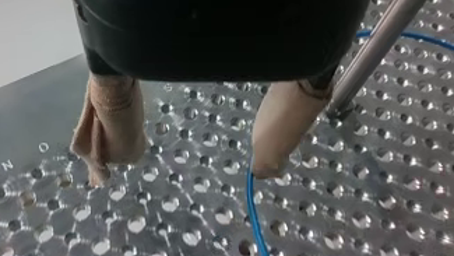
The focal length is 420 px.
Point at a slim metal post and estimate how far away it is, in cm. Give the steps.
Position in the image: (389, 21)
Endpoints: (383, 16), (403, 30)
Apparent span = sqrt((403 - 383)^2 + (30 - 16)^2) = 24 px
Actual span ≈ 1.1 cm
Distance = focal length * actual span / apparent span = 420 * 1.1 / 24 = 19.3 cm
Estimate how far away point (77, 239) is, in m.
0.209
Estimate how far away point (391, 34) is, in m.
0.201
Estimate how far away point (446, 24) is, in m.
0.304
